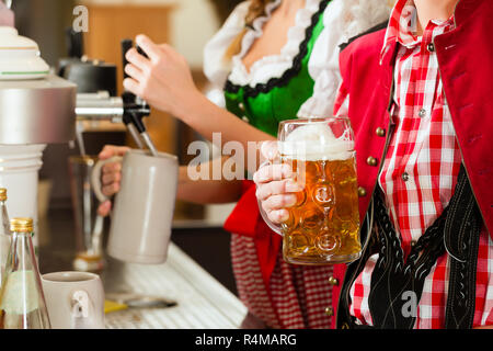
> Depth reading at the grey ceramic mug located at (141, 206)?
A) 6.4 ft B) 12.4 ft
A)
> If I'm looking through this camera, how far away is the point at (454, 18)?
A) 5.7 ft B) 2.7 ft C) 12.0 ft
A)
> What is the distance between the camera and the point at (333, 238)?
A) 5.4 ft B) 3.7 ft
A)
